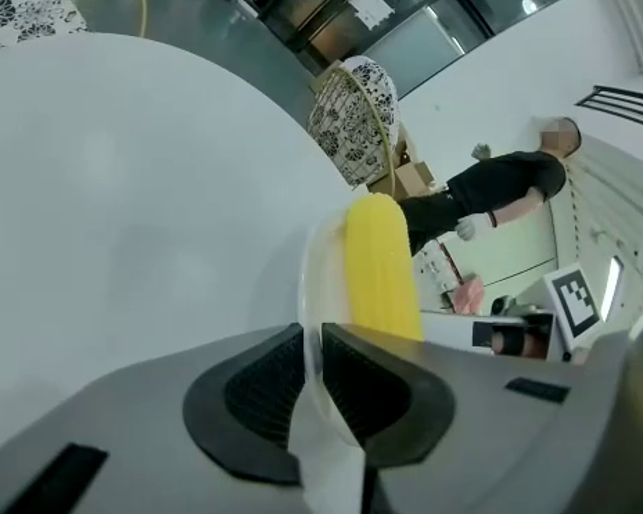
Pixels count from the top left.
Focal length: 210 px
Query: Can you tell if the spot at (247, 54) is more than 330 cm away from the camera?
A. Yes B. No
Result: B. No
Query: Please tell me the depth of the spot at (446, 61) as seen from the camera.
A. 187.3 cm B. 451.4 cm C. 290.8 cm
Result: A. 187.3 cm
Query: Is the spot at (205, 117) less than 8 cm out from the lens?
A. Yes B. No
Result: B. No
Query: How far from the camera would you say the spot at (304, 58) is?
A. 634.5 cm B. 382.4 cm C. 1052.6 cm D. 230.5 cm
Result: D. 230.5 cm
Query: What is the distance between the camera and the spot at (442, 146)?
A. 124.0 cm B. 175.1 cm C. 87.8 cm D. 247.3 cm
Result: D. 247.3 cm
